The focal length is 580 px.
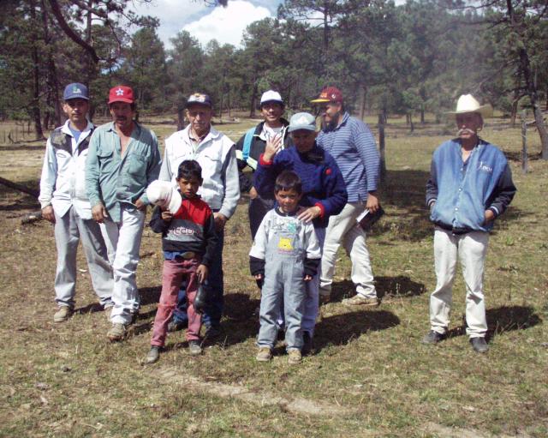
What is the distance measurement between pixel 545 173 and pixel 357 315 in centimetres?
1246

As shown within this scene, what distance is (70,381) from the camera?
13.5ft

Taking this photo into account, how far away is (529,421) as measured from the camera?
11.8ft

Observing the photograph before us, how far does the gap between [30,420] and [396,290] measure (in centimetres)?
391

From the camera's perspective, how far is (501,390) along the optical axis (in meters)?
3.99

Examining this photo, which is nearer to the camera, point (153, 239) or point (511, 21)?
point (153, 239)

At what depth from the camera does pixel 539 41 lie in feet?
62.0

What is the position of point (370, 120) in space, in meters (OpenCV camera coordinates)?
(8.93, -9.13, 53.44)

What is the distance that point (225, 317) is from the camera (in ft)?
18.1

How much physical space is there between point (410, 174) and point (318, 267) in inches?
508

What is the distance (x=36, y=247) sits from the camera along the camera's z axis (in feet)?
27.3

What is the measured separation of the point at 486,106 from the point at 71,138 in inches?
143

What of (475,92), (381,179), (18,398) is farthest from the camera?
(475,92)

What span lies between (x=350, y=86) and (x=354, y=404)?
811 inches

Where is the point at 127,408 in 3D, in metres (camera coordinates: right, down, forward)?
(-0.95, 1.22, 3.73)

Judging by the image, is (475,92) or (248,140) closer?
(248,140)

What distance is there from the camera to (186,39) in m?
53.7

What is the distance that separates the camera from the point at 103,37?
17.4 m

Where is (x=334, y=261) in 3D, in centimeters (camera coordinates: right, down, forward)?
(61, 42, 579)

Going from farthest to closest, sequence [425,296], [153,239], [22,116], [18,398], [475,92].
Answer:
[22,116] > [475,92] > [153,239] > [425,296] > [18,398]

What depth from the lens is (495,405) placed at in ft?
12.4

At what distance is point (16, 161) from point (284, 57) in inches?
420
